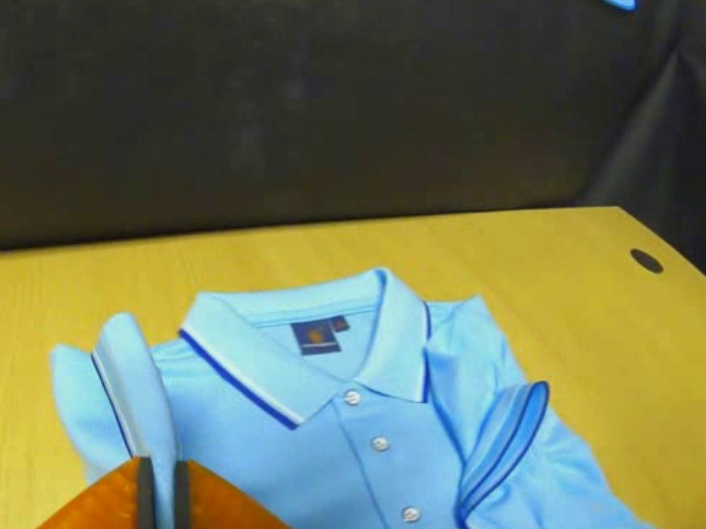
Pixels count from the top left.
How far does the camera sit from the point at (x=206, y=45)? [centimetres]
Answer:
26.3 cm.
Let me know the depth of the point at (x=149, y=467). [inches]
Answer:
4.6 in.
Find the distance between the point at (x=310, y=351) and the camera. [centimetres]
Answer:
28.6 cm.
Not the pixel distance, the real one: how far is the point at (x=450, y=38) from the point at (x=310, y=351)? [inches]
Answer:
11.9 in.
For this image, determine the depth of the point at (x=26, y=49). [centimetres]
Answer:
20.2 cm.
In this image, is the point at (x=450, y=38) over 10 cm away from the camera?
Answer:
Yep.
